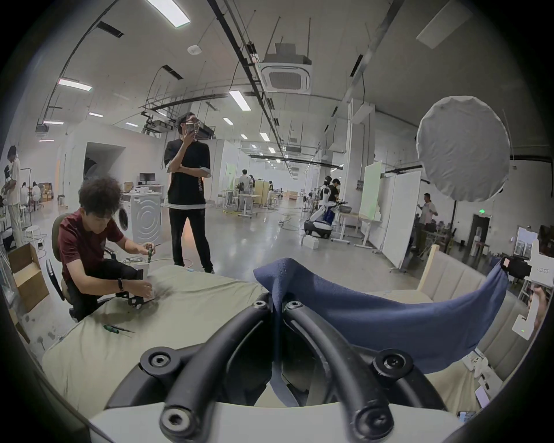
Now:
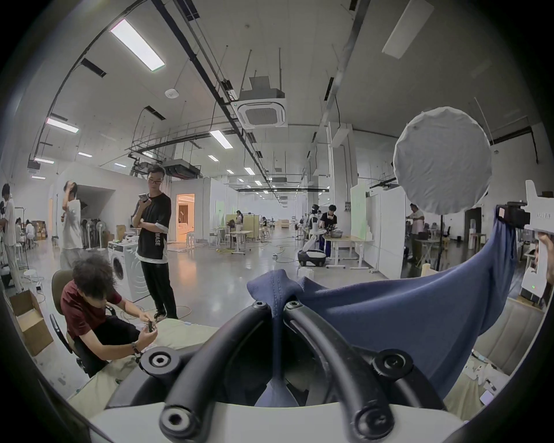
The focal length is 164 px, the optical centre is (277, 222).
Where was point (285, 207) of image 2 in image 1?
[296, 179]
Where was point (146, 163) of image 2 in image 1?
[159, 121]
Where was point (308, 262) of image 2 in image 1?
[313, 232]
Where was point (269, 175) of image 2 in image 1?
[284, 144]
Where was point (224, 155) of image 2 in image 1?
[239, 119]
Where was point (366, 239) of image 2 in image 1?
[374, 219]
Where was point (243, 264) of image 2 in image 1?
[248, 226]
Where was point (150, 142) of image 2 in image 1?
[164, 101]
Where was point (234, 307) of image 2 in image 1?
[236, 265]
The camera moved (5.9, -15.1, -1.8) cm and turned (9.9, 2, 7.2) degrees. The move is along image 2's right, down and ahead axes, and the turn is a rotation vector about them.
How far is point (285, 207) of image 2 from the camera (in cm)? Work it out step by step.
Same point in image 1: (296, 179)
Lens distortion: small
Corrected for the turn = (296, 179) rotated by (-9.9, -2, -7.2) degrees = (286, 207)
Disparity in x = 286 - 285 = 1 px, too small to triangulate
Estimated depth ≈ 756.9 cm
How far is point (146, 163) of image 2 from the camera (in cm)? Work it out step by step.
Same point in image 1: (159, 121)
Lens distortion: too large to triangulate
Estimated depth ≈ 528.9 cm
